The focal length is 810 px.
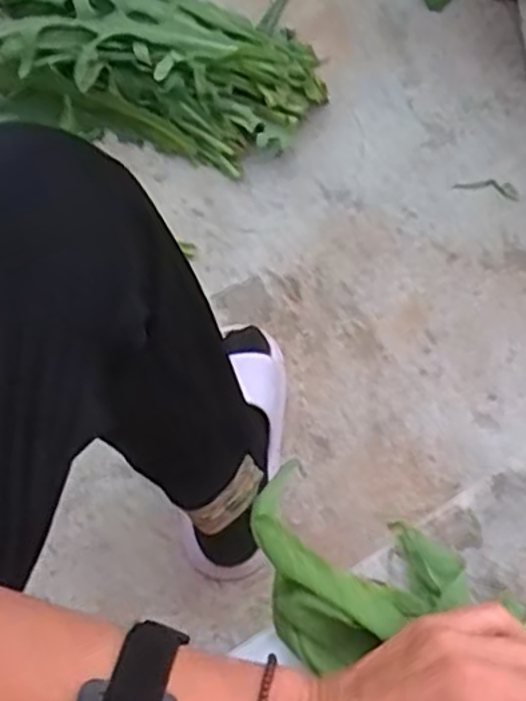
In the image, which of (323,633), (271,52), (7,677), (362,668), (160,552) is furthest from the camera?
(271,52)

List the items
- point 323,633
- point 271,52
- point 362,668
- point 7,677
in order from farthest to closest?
point 271,52 > point 323,633 > point 362,668 > point 7,677

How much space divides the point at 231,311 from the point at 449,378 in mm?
225

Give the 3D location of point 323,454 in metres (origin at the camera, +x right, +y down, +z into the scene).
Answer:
(0.057, 0.096, 0.737)

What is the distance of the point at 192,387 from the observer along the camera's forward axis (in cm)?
46.9

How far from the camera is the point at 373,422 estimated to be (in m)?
0.74

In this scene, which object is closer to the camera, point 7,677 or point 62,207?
point 7,677

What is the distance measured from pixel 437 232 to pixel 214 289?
9.17 inches

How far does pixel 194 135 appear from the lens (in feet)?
2.77

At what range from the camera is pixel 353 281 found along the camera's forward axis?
799mm

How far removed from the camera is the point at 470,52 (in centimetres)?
89.8

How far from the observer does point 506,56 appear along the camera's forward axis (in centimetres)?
89.2

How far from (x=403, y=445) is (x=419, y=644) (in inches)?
16.69

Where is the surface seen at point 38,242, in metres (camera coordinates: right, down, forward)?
(-0.096, -0.046, 0.361)

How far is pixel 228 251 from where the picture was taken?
0.83 metres

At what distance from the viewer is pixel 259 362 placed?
2.417ft

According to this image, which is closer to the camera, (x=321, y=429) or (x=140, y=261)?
(x=140, y=261)

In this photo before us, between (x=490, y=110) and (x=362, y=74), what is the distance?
0.491 feet

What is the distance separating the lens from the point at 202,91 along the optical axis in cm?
84.1

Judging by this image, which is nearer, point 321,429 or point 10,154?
point 10,154

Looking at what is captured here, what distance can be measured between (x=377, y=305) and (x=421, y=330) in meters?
0.05

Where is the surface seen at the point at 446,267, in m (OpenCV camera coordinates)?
(0.185, -0.083, 0.797)

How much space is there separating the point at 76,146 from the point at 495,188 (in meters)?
0.58
